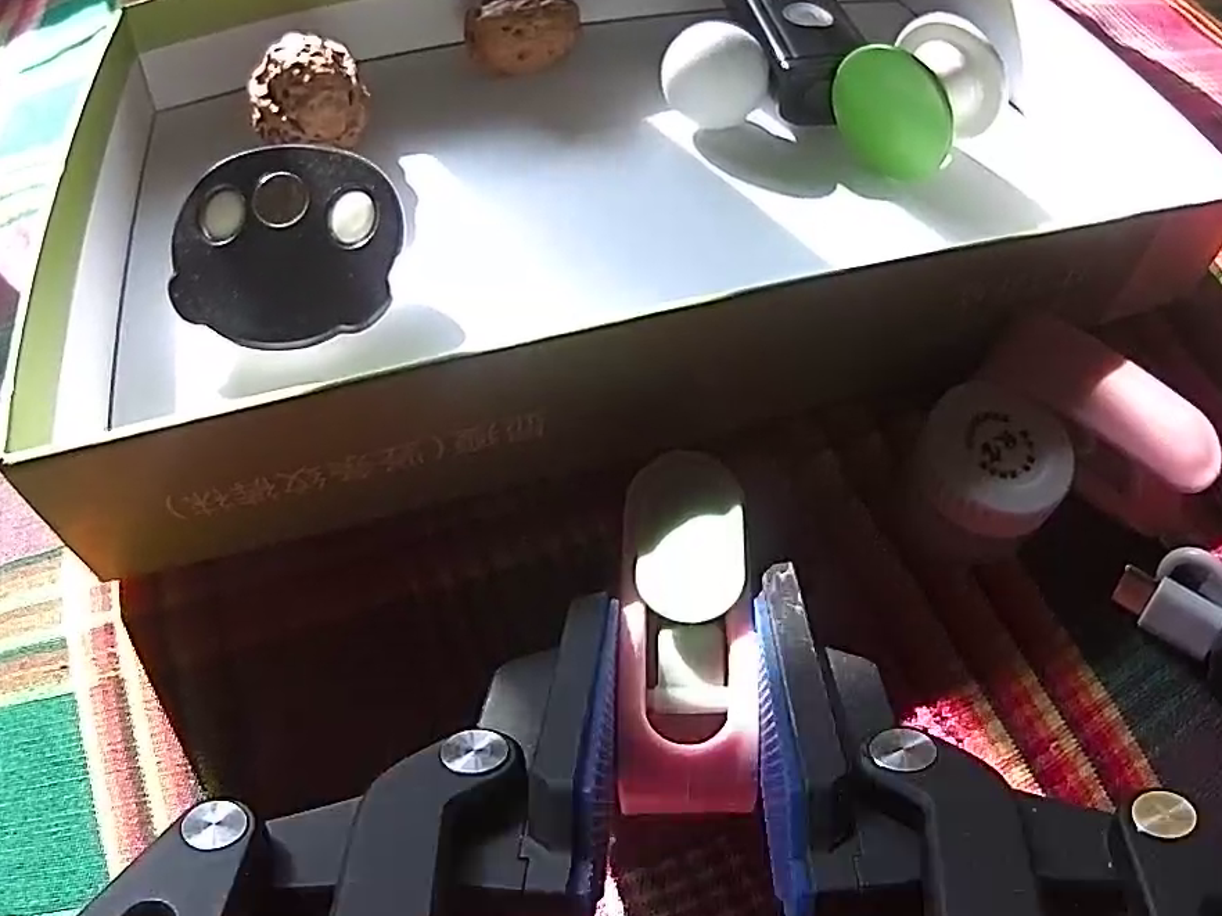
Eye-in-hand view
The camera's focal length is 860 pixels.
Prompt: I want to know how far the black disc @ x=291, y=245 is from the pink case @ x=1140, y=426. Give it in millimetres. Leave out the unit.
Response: 153

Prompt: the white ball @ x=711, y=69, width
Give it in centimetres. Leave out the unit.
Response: 2.6

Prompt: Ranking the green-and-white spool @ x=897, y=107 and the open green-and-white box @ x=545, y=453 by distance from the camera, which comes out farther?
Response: green-and-white spool

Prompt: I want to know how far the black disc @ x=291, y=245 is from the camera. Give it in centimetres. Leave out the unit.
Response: 14.4

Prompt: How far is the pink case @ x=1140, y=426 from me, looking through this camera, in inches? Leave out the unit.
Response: 5.1

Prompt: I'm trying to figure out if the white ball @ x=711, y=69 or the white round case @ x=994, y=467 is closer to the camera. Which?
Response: white round case

